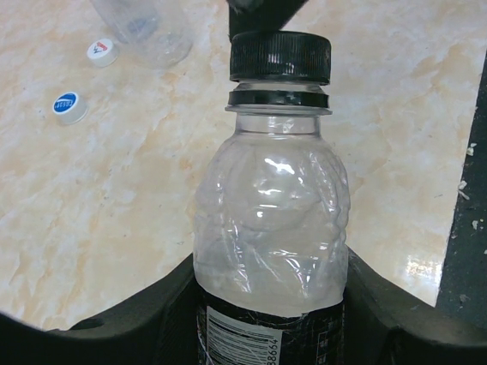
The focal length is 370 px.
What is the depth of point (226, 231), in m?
0.102
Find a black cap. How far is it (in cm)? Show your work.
Position in the image: (284, 56)
Endpoints: (231, 55), (330, 58)
Size in pixels = √((330 − 231)² + (58 − 55)²) = 99 px
Actual size ≈ 2.8 cm
Depth = focal length × actual size ÷ size in pixels = 370 × 2.8 ÷ 99 = 10.5 cm
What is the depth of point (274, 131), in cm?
10.3
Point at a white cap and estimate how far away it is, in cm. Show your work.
Position in the image: (102, 53)
Endpoints: (92, 62), (112, 42)
Size in pixels = √((112 − 92)² + (62 − 42)²) = 28 px
Actual size ≈ 3.0 cm
Depth = focal length × actual size ÷ size in pixels = 370 × 3.0 ÷ 28 = 39.6 cm
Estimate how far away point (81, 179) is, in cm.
32.9
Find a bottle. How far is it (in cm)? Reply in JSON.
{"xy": [273, 203], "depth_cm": 10.0}
